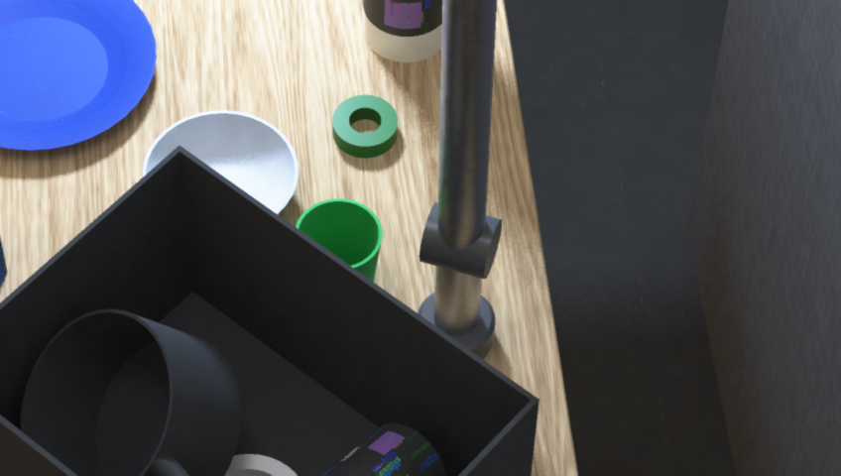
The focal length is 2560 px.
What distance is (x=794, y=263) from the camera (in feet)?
9.329

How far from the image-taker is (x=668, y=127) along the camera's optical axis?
3.597 metres

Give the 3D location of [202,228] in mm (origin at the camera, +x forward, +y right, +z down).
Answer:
(2294, -195, -8)

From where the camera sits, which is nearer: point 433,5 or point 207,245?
point 207,245

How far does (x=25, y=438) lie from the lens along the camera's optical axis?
2052 millimetres

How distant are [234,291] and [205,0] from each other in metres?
0.404

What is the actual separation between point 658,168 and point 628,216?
3.76 inches

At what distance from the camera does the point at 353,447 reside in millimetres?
2304

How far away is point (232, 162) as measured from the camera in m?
2.486

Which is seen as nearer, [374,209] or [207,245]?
[207,245]

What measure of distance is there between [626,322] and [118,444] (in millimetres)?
1272

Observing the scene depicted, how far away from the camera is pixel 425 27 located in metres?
2.531

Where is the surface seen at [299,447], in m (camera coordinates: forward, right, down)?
(2.303, -0.110, 0.189)

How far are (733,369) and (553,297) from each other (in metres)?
0.298

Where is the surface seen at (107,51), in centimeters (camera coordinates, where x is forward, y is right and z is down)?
(256.3, -31.4, -18.8)

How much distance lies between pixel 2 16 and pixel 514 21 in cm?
125.5

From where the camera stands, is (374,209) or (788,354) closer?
(374,209)

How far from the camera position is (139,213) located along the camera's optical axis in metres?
2.227

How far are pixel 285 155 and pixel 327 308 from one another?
0.902 feet

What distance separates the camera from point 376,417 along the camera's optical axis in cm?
230.7

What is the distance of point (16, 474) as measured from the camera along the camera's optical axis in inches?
83.48

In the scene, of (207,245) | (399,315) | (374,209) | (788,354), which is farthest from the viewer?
(788,354)

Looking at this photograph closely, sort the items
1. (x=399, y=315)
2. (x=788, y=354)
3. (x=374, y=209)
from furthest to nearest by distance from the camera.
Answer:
1. (x=788, y=354)
2. (x=374, y=209)
3. (x=399, y=315)
